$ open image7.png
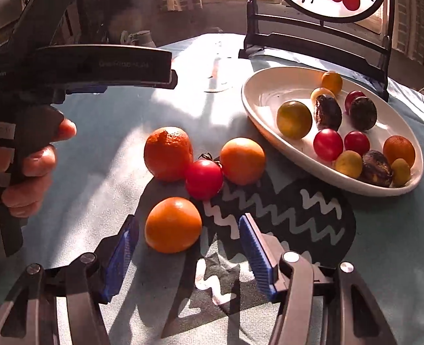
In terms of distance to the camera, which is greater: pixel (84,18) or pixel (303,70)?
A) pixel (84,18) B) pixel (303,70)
A)
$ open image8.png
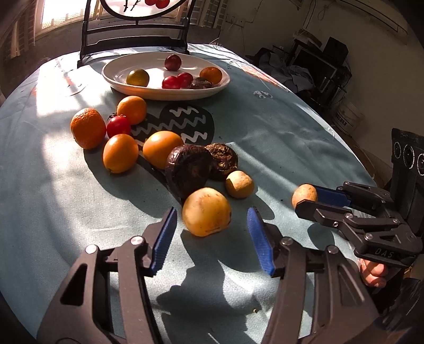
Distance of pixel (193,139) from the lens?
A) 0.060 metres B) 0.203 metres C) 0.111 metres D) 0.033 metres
B)
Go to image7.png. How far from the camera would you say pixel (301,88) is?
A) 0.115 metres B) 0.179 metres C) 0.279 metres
C)
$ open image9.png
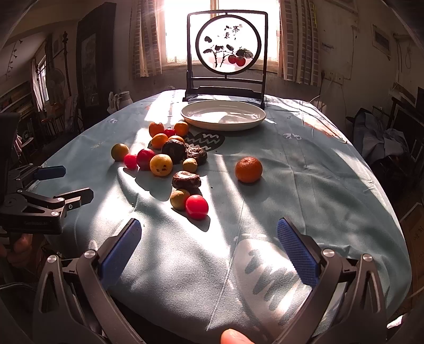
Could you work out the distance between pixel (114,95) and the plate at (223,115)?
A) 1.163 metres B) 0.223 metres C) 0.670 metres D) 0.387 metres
A)
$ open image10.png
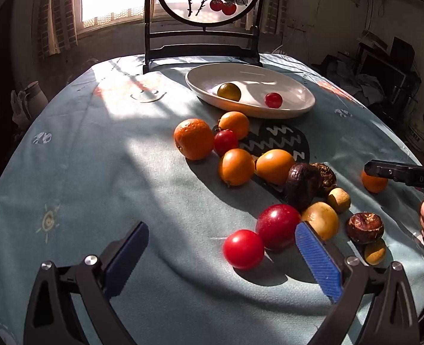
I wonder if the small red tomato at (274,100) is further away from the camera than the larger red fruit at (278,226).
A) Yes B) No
A)
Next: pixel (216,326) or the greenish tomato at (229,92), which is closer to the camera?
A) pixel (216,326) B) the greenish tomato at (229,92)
A)
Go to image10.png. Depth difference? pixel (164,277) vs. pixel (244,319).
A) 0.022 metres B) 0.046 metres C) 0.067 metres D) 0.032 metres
A)
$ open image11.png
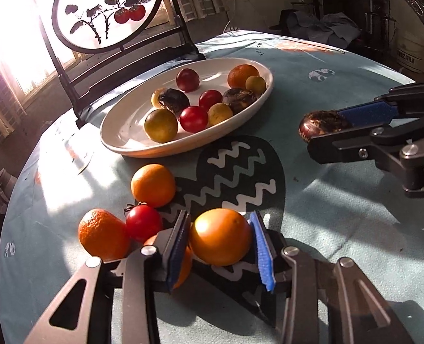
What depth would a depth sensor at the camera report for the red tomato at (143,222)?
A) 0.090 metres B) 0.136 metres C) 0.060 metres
B)
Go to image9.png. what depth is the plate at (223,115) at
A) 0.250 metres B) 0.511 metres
B)
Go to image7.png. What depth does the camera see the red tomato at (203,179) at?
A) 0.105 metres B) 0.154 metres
B)
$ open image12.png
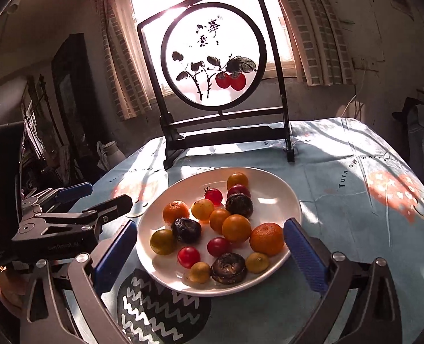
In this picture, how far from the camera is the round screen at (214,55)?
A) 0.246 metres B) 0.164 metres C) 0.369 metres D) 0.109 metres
C)
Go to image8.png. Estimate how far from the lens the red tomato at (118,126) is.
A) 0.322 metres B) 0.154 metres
B)
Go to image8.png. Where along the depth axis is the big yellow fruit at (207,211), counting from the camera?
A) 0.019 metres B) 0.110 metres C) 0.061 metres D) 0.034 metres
B)
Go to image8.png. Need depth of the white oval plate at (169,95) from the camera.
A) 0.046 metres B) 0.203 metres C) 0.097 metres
B)
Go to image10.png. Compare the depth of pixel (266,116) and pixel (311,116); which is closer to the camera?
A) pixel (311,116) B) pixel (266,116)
B)
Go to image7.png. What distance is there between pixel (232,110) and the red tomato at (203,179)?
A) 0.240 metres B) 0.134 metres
B)
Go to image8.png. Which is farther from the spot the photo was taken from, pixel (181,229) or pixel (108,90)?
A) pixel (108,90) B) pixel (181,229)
A)
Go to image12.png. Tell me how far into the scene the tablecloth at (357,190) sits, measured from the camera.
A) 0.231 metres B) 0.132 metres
A)
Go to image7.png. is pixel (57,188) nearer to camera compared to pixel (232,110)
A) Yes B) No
A)
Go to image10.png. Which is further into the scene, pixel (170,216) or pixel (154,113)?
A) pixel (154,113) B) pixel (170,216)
A)
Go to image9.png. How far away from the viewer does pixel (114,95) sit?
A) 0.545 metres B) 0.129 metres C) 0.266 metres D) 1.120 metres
D)
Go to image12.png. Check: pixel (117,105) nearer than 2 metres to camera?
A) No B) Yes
B)
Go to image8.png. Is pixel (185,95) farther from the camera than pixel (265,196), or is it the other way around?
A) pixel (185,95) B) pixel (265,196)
A)
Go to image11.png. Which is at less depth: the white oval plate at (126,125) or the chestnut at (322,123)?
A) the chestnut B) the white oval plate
A)
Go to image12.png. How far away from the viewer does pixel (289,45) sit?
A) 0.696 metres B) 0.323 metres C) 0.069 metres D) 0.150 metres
A)
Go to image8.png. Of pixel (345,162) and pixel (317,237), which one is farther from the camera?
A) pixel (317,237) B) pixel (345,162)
B)
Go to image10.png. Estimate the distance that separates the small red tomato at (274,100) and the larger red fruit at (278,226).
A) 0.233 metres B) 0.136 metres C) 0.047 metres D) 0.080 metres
A)
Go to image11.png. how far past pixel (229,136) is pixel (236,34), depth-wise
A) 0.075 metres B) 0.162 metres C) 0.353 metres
C)
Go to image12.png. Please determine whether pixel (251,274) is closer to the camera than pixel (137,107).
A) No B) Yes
B)
